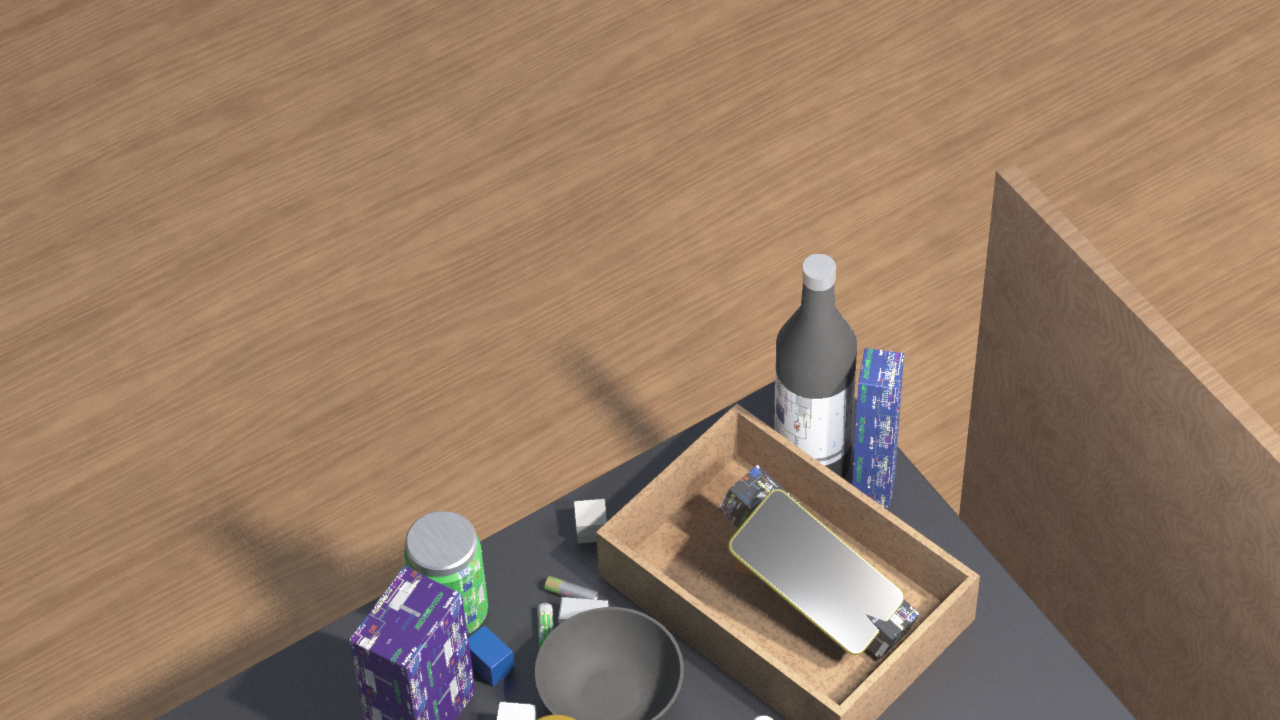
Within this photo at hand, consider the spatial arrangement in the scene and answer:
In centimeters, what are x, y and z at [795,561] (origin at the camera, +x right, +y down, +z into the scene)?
(14.4, 18.6, 272.0)

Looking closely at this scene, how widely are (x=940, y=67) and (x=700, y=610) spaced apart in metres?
1.932

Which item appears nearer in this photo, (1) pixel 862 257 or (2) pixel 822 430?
(2) pixel 822 430

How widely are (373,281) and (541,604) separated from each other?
1529mm

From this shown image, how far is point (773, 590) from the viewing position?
9.216 ft

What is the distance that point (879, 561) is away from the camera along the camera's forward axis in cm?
282.6

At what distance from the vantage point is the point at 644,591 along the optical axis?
9.106 feet

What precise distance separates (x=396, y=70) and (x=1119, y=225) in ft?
3.677

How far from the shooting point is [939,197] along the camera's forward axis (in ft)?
14.179

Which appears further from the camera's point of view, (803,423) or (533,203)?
(533,203)

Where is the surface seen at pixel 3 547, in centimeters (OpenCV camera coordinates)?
(-86.3, 25.4, 399.1)

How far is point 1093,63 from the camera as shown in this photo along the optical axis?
447.4 cm

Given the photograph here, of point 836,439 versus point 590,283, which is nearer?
point 836,439

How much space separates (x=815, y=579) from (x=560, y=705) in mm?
263

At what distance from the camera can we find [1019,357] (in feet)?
10.177

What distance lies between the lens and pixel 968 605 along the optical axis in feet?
9.021

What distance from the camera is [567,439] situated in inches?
160.44
